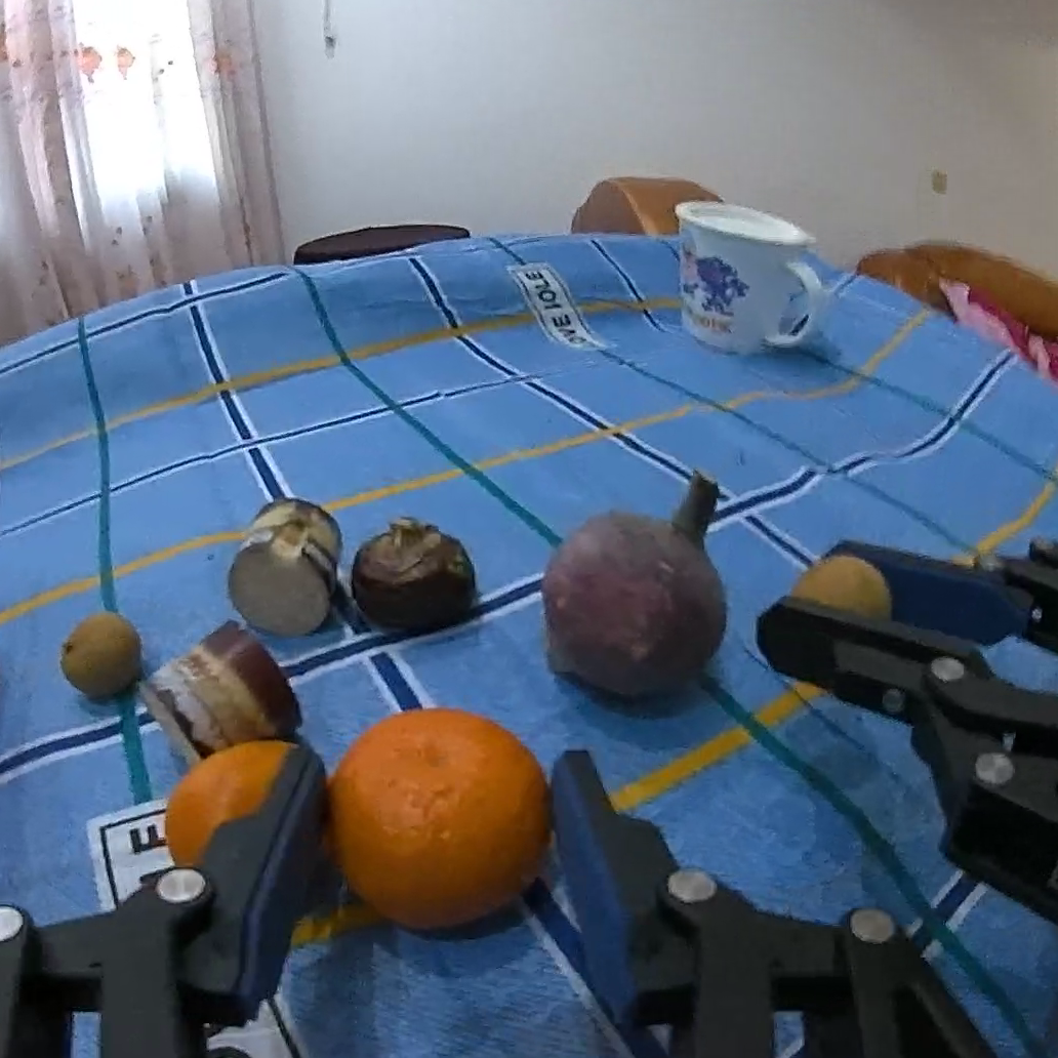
(1) Would getting the orange at (441,812) to the dark brown fruit at (412,576) involve moving it closer to the camera or farther from the camera?
Solution: farther
(2) Assuming the orange at (441,812) stays put, should the dark brown fruit at (412,576) be carried down or up in the picture to reach it?
Solution: down
(3) Does the dark brown fruit at (412,576) span less than 0.02 metres in width? Answer yes or no.
Solution: no
